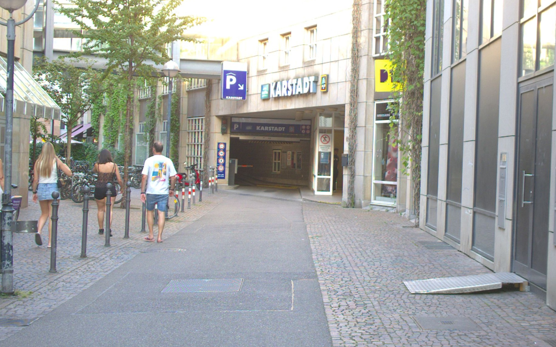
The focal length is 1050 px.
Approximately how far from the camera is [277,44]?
4101 centimetres

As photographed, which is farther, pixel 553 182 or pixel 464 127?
pixel 464 127

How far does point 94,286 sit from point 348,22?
2257 centimetres

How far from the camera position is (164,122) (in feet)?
185

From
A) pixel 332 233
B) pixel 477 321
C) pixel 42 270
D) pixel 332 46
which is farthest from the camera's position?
pixel 332 46

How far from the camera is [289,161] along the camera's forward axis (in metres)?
52.7

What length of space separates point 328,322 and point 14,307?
342cm

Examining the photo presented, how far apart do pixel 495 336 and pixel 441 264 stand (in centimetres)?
586

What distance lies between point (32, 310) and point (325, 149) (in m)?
32.4

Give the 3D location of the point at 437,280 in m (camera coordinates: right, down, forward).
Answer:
(1.99, 1.32, 13.08)

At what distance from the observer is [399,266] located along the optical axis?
1458 centimetres

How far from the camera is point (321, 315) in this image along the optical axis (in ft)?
33.3

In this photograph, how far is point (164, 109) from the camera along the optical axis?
186 ft

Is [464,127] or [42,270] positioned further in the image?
[464,127]

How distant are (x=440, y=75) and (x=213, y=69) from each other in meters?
22.7

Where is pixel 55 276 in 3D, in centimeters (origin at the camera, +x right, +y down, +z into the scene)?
(-283, 131, 1337)

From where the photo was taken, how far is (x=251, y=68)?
138 ft

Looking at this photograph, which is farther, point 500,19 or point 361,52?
point 361,52

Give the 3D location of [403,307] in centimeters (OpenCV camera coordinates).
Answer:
(129, 137, 1080)

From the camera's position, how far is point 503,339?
8895 millimetres

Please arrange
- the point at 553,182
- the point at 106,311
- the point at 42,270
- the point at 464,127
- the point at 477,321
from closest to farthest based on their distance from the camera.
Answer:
the point at 477,321 → the point at 106,311 → the point at 553,182 → the point at 42,270 → the point at 464,127

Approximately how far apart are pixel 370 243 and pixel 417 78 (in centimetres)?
605

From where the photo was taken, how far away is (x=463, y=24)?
60.8 feet
